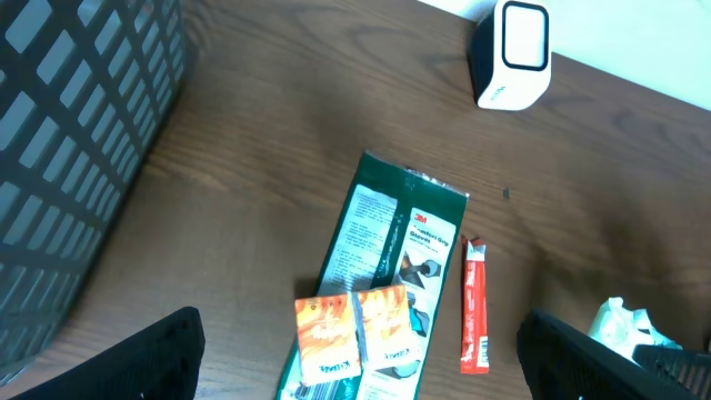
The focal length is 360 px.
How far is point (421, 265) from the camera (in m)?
0.406
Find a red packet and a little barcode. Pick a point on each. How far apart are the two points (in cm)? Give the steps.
Red packet: pixel (474, 337), depth ≈ 39.8 cm
Little barcode: pixel (482, 357), depth ≈ 39.7 cm
Offset across the image ≈ 2.3 cm
Depth offset = 39.8 - 39.7 = 0.1 cm
Distance = √(offset across the image² + depth offset²) = √(2.3² + 0.1²) = 2.3 cm
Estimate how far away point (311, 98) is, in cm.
44.2
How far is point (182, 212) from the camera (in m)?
0.367
